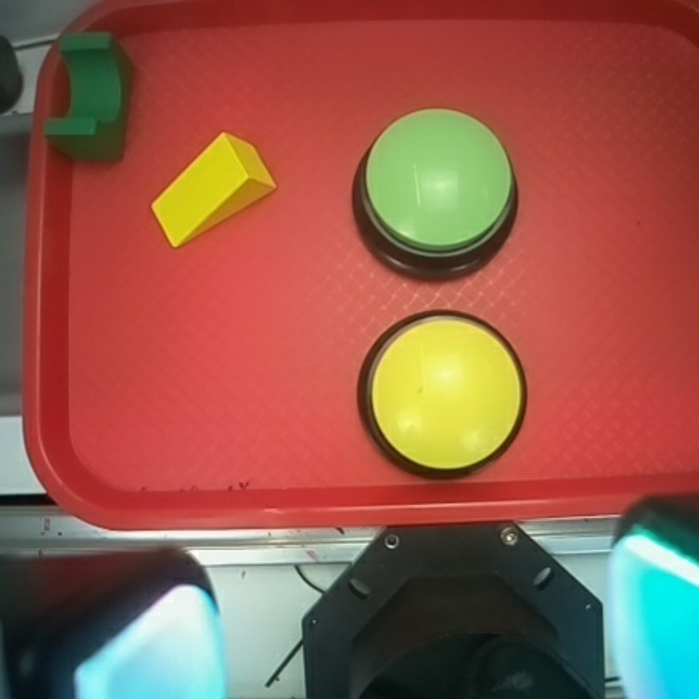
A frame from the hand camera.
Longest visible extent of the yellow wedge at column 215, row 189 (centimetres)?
around 6.7 centimetres
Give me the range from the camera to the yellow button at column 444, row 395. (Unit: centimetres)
around 25.1 centimetres
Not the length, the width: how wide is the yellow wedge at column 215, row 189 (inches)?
around 1.4 inches
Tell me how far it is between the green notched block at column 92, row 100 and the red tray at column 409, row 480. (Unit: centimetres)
around 27.9 centimetres
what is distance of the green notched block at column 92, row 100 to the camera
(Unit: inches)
around 11.1 inches
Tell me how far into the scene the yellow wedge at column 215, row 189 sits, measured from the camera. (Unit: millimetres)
around 278 millimetres
